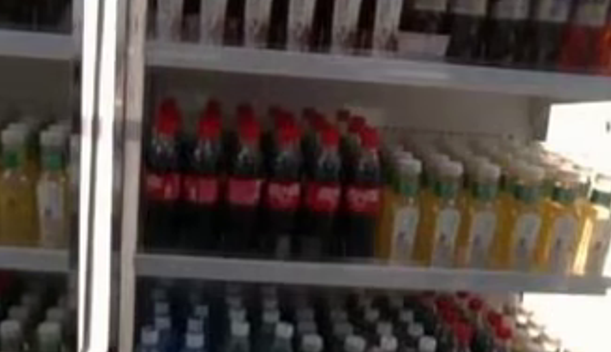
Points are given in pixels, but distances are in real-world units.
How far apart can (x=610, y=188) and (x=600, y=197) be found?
0.073ft

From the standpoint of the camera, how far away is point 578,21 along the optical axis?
115.9cm

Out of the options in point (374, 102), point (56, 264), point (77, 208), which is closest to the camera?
point (77, 208)

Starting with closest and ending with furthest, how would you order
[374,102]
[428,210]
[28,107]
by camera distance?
[428,210] → [28,107] → [374,102]

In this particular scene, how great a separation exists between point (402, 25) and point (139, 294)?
724 millimetres

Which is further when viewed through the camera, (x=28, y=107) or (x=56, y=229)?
(x=28, y=107)

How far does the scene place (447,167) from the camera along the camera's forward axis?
3.722 ft

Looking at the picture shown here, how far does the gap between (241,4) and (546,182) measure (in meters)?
0.628

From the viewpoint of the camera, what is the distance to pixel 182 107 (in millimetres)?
1351

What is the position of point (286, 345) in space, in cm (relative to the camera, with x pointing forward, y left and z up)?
(111.3, 3.6, -30.9)

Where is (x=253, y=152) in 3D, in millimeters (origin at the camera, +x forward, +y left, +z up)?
(1075, 93, 39)

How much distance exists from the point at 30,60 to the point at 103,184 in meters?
0.553

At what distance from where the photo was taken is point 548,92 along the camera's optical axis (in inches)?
45.23

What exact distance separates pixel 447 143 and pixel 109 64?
72.8 cm

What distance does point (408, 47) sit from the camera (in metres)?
1.125

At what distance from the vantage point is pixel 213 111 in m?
1.234

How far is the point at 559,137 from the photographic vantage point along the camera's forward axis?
4.946ft

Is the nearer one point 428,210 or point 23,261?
point 23,261

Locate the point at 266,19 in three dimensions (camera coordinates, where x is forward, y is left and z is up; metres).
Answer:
(1.067, 0.070, 0.259)

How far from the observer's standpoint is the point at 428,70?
43.03 inches

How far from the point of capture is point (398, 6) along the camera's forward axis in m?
1.099

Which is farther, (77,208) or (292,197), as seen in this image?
(292,197)

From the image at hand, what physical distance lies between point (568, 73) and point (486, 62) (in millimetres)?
150
